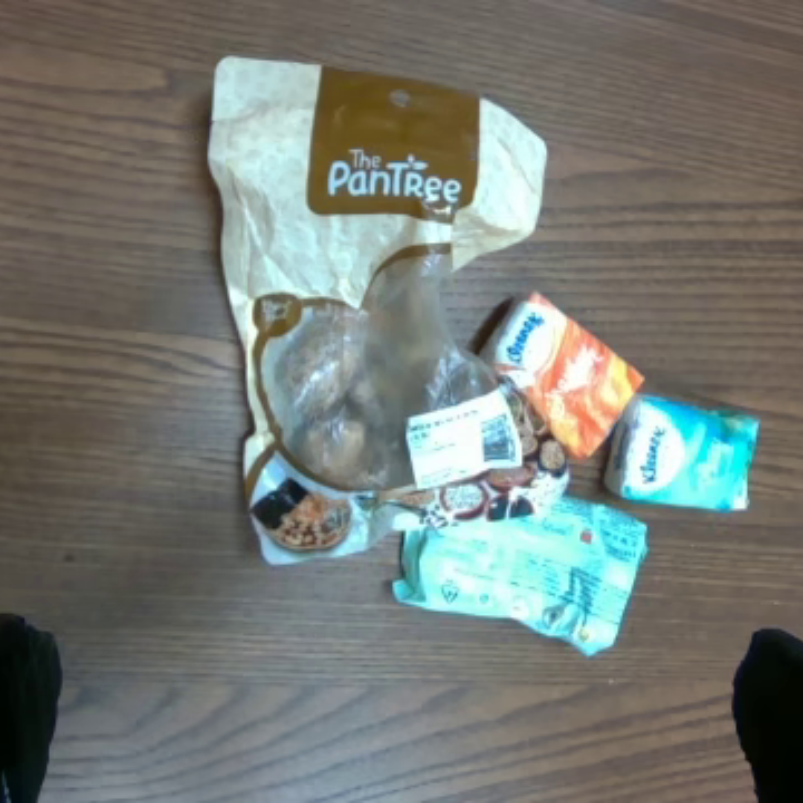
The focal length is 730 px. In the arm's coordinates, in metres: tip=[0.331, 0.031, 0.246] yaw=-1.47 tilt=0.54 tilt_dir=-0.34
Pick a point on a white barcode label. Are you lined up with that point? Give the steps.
White barcode label: pixel (462, 438)
Where the gripper would land: (253, 492)
Gap right in the picture ≈ 0.085 m
Gap up in the picture ≈ 0.026 m
Picture right, in the arm's axes = (cos(yaw), sin(yaw)) = (cos(-1.47), sin(-1.47)) = (0.101, -0.995)
Picture up, in the arm's axes = (-sin(yaw), cos(yaw)) = (0.995, 0.101)
Move = gap right · picture right + gap up · picture up = 0.085 · (0.101, -0.995) + 0.026 · (0.995, 0.101) = (0.034, -0.082) m
Goal = tip + move = (0.331, 0.031) + (0.034, -0.082) = (0.365, -0.051) m
Distance to move = √(0.034² + (-0.082)²) = 0.089 m
Lined up (within 0.02 m)? 0.089 ≥ 0.02, so no
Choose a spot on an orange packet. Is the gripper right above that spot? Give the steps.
Orange packet: pixel (552, 358)
Where the gripper would land: (253, 492)
Gap right in the picture ≈ 0.139 m
Gap up in the picture ≈ 0.063 m
Picture right, in the arm's axes = (cos(yaw), sin(yaw)) = (cos(-1.47), sin(-1.47)) = (0.101, -0.995)
Picture up, in the arm's axes = (-sin(yaw), cos(yaw)) = (0.995, 0.101)
Move = gap right · picture right + gap up · picture up = 0.139 · (0.101, -0.995) + 0.063 · (0.995, 0.101) = (0.077, -0.132) m
Goal = tip + move = (0.331, 0.031) + (0.077, -0.132) = (0.408, -0.101) m
Distance to move = √(0.077² + (-0.132)²) = 0.153 m
Lined up (within 0.02 m)? 0.153 ≥ 0.02, so no
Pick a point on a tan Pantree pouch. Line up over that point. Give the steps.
Tan Pantree pouch: pixel (378, 170)
Where the gripper would land: (253, 492)
Gap right in the picture ≈ 0.043 m
Gap up in the picture ≈ 0.131 m
Picture right, in the arm's axes = (cos(yaw), sin(yaw)) = (cos(-1.47), sin(-1.47)) = (0.101, -0.995)
Picture up, in the arm's axes = (-sin(yaw), cos(yaw)) = (0.995, 0.101)
Move = gap right · picture right + gap up · picture up = 0.043 · (0.101, -0.995) + 0.131 · (0.995, 0.101) = (0.135, -0.030) m
Goal = tip + move = (0.331, 0.031) + (0.135, -0.030) = (0.466, 0.001) m
Distance to move = √(0.135² + (-0.030)²) = 0.138 m
Lined up already (within 0.02 m)? 0.138 ≥ 0.02, so no
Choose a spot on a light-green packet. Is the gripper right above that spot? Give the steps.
Light-green packet: pixel (536, 569)
Where the gripper would land: (253, 492)
Gap right in the picture ≈ 0.133 m
Gap up in the picture ≈ -0.038 m
Picture right, in the arm's axes = (cos(yaw), sin(yaw)) = (cos(-1.47), sin(-1.47)) = (0.101, -0.995)
Picture up, in the arm's axes = (-sin(yaw), cos(yaw)) = (0.995, 0.101)
Move = gap right · picture right + gap up · picture up = 0.133 · (0.101, -0.995) + (-0.038) · (0.995, 0.101) = (-0.024, -0.136) m
Goal = tip + move = (0.331, 0.031) + (-0.024, -0.136) = (0.307, -0.105) m
Distance to move = √((-0.024)² + (-0.136)²) = 0.138 m
Lined up (within 0.02 m)? 0.138 ≥ 0.02, so no
